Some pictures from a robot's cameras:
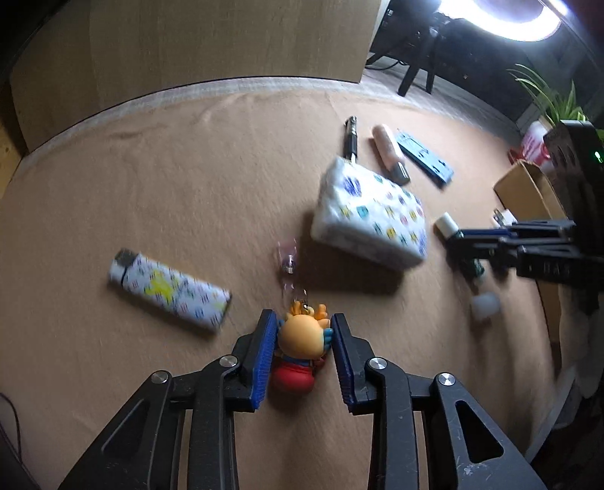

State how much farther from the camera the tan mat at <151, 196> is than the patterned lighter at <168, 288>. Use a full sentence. Depth-wise, the tan mat at <151, 196> exceeds the patterned lighter at <168, 288> by 3.1 cm.
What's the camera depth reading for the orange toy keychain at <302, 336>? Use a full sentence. As far as I can tell, the orange toy keychain at <302, 336> is 10.6 cm from the camera.
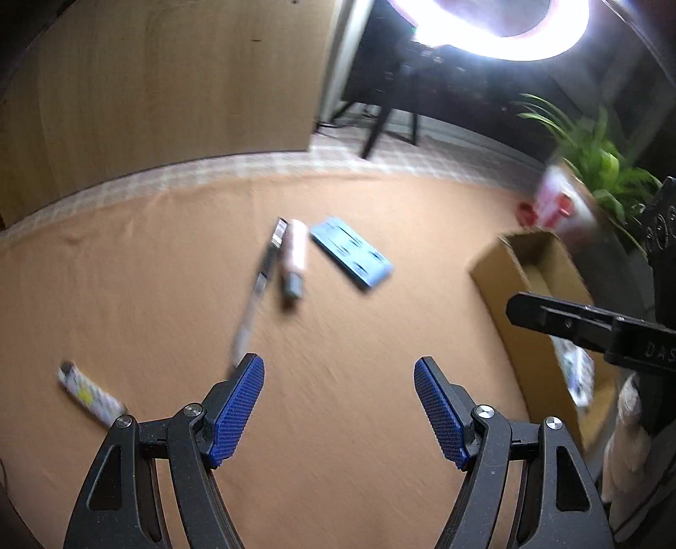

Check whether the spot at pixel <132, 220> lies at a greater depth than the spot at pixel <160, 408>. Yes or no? yes
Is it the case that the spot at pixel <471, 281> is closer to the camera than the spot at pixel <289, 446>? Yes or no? no
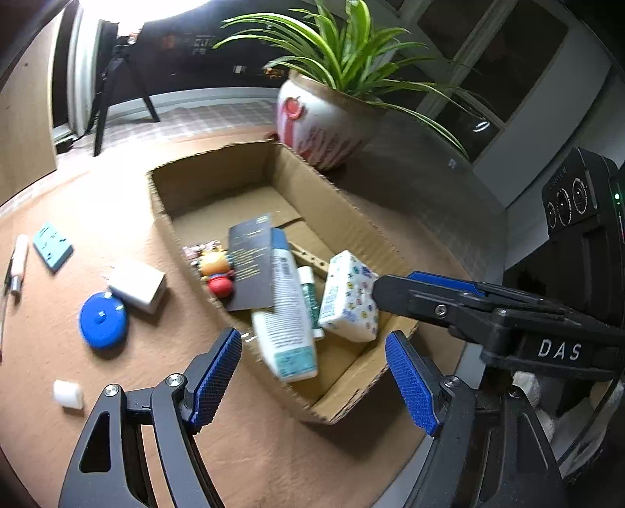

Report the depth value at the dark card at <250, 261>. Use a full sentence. The distance from the camera to the dark card at <250, 261> is 21.0 cm.
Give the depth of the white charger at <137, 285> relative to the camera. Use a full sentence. The distance from the camera to the white charger at <137, 285> is 16.0 cm.
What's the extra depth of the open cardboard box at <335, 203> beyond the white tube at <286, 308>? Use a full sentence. In this image, the open cardboard box at <335, 203> is behind the white tube at <286, 308> by roughly 7.4 cm.
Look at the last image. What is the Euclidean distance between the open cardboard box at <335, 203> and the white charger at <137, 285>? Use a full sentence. The distance separating the open cardboard box at <335, 203> and the white charger at <137, 285> is roughly 21.6 cm.
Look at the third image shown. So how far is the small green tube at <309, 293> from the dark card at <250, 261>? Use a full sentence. The distance of the small green tube at <309, 293> from the dark card at <250, 261> is about 6.0 cm.
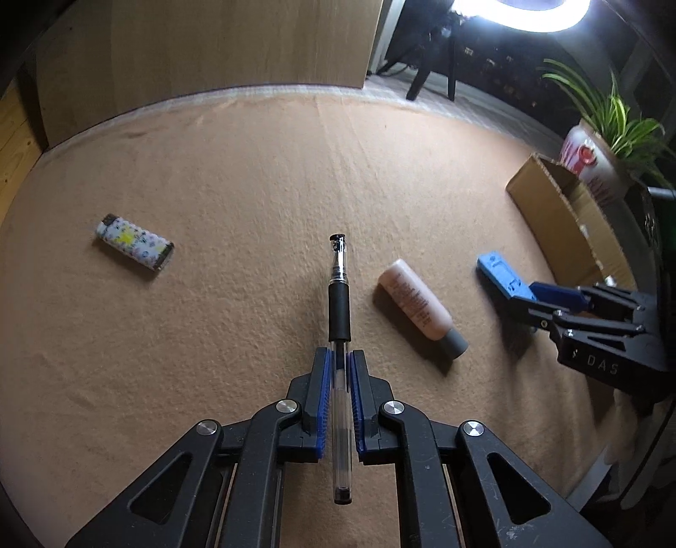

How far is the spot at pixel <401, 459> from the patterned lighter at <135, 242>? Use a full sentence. The spot at pixel <401, 459> and the patterned lighter at <135, 242> sit about 19.4 cm from each other.
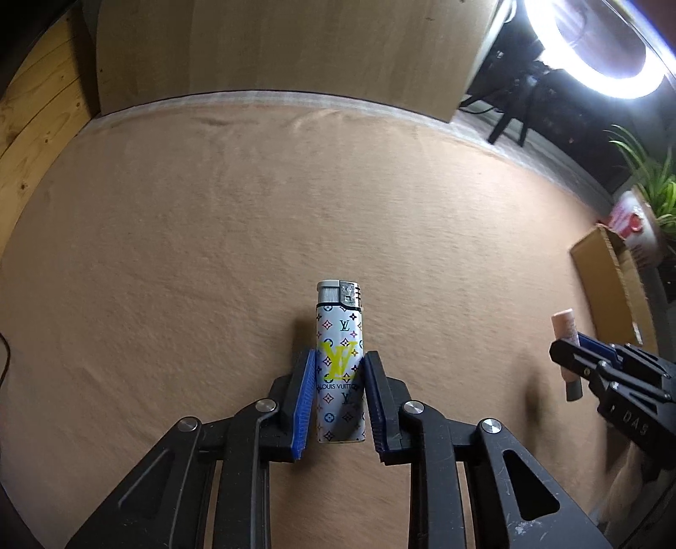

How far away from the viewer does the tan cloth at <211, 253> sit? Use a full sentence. The tan cloth at <211, 253> sits 15.2 cm from the camera.
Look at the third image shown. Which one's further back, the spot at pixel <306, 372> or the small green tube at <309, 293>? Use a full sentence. Of the spot at pixel <306, 372> and the small green tube at <309, 293>, the one sitting further away is the small green tube at <309, 293>.
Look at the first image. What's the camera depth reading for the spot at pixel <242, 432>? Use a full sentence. The estimated depth of the spot at pixel <242, 432> from the camera is 10.1 cm.
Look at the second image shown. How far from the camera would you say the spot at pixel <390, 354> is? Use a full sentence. The spot at pixel <390, 354> appears at a camera distance of 21.1 cm.
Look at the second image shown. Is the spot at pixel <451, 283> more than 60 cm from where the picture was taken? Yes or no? no
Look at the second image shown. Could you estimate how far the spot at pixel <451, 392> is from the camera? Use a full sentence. The depth of the spot at pixel <451, 392> is 8.2 cm.
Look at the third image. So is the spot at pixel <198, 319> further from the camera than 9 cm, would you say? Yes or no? yes
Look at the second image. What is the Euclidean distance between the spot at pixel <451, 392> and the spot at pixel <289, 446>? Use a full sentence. From the spot at pixel <451, 392> to the spot at pixel <289, 446> it is 13.2 cm.
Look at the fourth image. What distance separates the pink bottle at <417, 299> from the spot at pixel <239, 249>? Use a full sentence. The spot at pixel <239, 249> lies at a distance from the pink bottle at <417, 299> of about 11.8 cm.
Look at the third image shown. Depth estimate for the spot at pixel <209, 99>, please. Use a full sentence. Measured from the camera, the spot at pixel <209, 99> is 42.9 cm away.
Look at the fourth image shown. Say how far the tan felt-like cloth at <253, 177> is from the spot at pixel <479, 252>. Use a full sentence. The distance from the tan felt-like cloth at <253, 177> to the spot at pixel <479, 252> is 20.4 cm.
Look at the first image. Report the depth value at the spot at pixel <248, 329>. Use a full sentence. The z-distance from the camera to the spot at pixel <248, 329> is 12.6 cm.
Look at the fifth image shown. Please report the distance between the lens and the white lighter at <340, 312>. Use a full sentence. The scene depth at the white lighter at <340, 312> is 12.3 cm.
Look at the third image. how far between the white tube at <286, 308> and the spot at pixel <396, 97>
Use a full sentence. Measured in 3D, the distance from the white tube at <286, 308> to the spot at pixel <396, 97> is 147.8 cm.
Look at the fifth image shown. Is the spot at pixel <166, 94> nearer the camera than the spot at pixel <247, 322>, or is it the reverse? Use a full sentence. When the spot at pixel <166, 94> and the spot at pixel <247, 322> are compared by distance to the camera, the closer is the spot at pixel <247, 322>.
